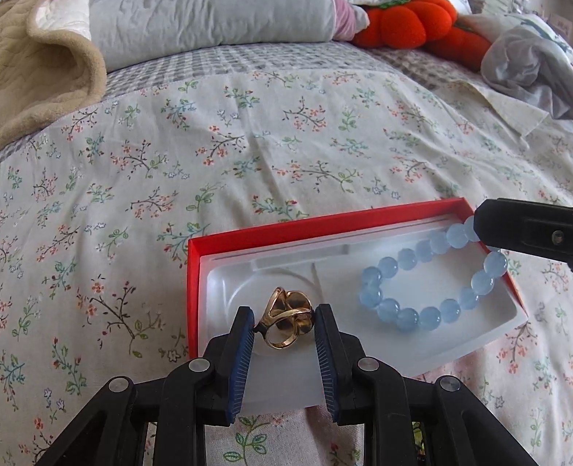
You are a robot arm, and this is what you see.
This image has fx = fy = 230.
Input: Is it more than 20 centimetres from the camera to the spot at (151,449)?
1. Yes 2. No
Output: 2
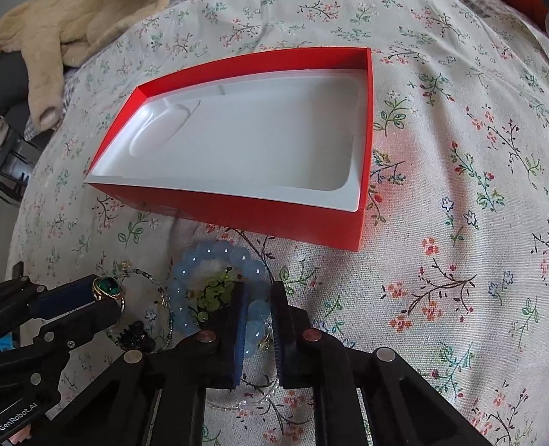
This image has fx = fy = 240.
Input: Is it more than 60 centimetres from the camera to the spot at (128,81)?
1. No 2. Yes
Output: 1
